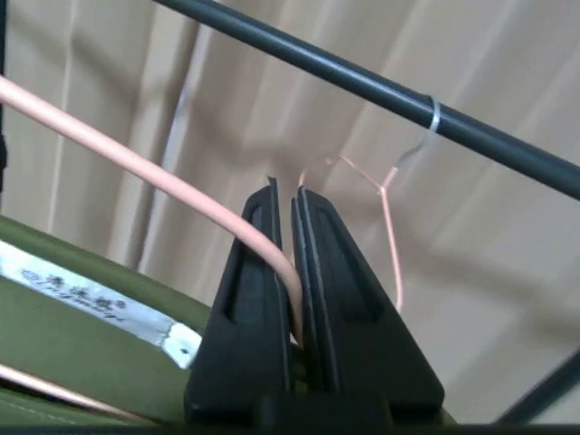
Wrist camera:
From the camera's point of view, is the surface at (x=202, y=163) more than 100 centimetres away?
no
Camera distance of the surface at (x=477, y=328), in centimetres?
67.1 centimetres
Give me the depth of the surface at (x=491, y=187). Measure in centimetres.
56.2 centimetres
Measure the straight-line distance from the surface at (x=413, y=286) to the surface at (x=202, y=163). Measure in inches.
15.7 inches
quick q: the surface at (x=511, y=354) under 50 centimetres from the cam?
no
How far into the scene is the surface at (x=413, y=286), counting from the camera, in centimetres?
65.8 centimetres
